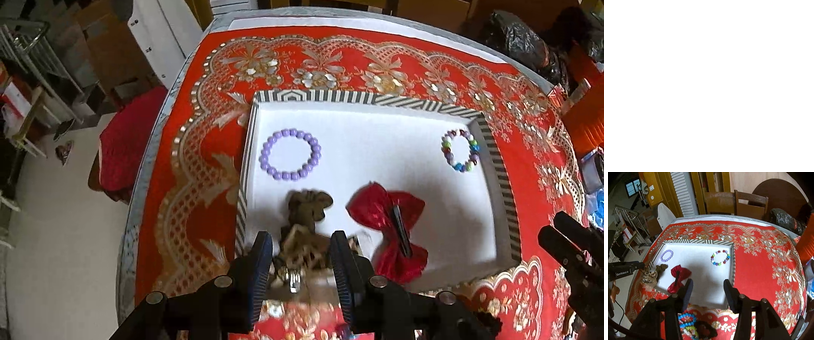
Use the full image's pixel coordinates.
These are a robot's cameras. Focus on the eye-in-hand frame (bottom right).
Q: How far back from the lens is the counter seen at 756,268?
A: About 24.1 cm from the camera.
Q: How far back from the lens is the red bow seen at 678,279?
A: About 24.0 cm from the camera.
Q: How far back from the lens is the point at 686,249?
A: About 33.1 cm from the camera.
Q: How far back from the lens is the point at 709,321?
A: About 17.4 cm from the camera.
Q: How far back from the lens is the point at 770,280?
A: About 20.7 cm from the camera.
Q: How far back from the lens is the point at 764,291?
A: About 19.3 cm from the camera.
